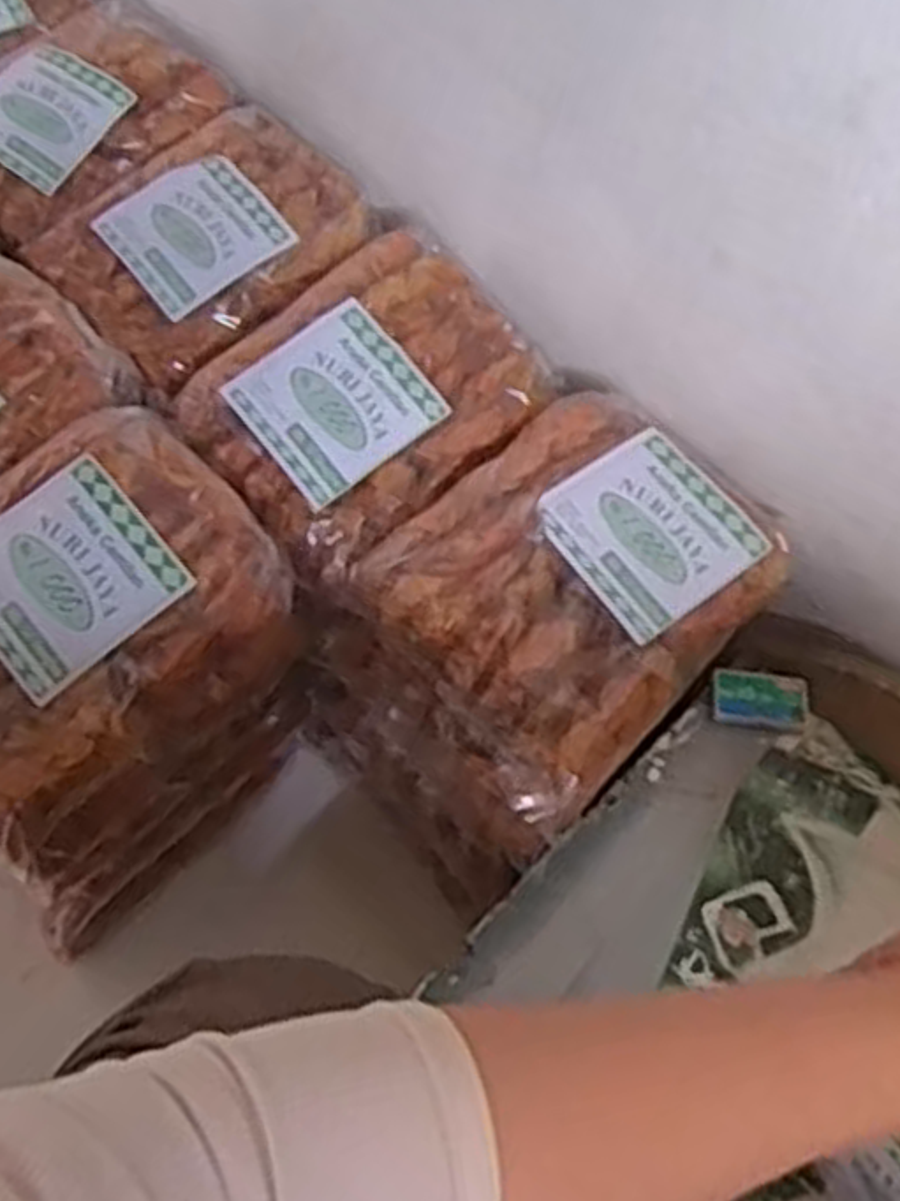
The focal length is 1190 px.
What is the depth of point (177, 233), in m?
0.770
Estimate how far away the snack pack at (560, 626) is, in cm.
67.2
